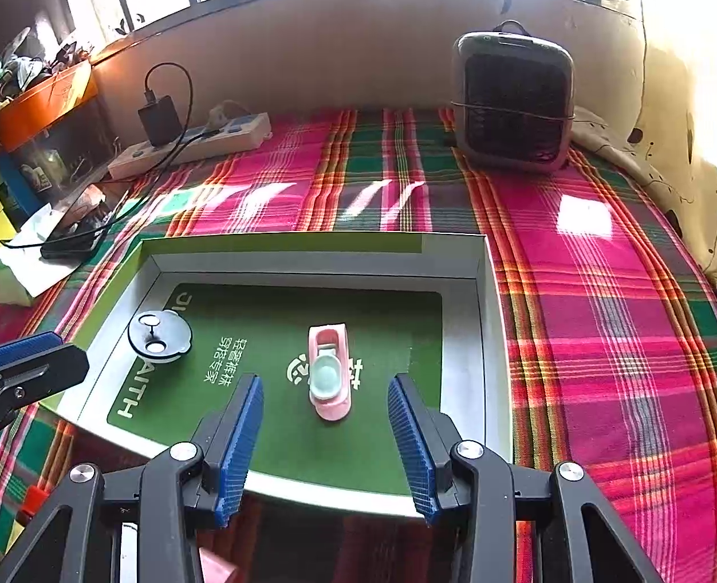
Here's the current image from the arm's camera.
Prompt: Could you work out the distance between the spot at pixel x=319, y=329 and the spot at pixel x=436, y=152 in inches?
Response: 10 in

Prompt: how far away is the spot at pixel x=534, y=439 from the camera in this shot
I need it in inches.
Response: 6 in

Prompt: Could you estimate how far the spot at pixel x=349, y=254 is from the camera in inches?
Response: 8 in

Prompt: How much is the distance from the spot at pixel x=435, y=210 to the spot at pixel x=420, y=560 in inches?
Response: 10 in

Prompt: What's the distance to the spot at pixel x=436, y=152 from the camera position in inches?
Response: 14 in

